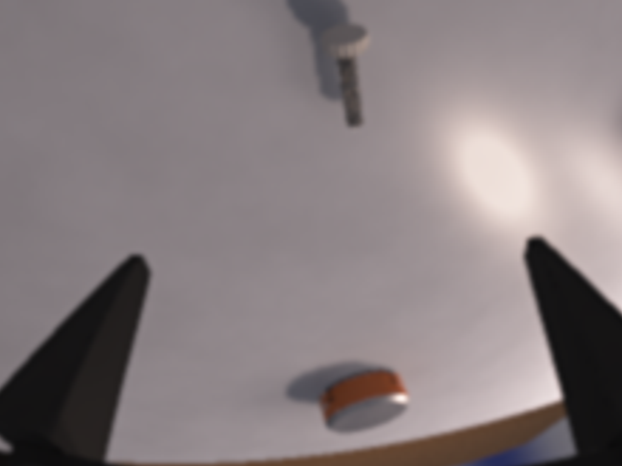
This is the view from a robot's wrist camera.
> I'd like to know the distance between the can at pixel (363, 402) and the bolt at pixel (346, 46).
~33.4 centimeters.
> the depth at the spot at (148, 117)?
~19.7 centimeters.
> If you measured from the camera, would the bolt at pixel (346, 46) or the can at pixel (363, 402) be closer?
The bolt.
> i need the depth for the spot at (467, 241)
~32.1 centimeters.
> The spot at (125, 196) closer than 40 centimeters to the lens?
Yes.
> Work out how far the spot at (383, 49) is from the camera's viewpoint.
~19.6 centimeters.
